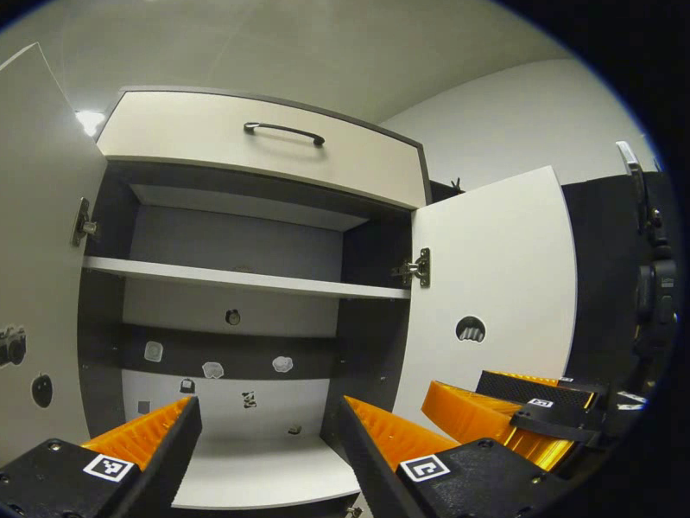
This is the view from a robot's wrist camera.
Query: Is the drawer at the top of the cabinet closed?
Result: Yes, the top drawer is shut.
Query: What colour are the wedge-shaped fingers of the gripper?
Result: Orange and black.
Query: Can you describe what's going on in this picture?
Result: A robot gripper is facing a cabinet with white doors and a dark frame, seen through a wide fisheye lens. Both doors are swung open, showing a shelf and a mostly empty interior with small sticker-like patches on the back. A closed drawer sits above the opening, and another gripper-like device is at the lower right.
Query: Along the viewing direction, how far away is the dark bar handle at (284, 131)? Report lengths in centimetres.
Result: 21.2 cm.
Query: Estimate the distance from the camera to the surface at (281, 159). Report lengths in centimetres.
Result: 20.3 cm.
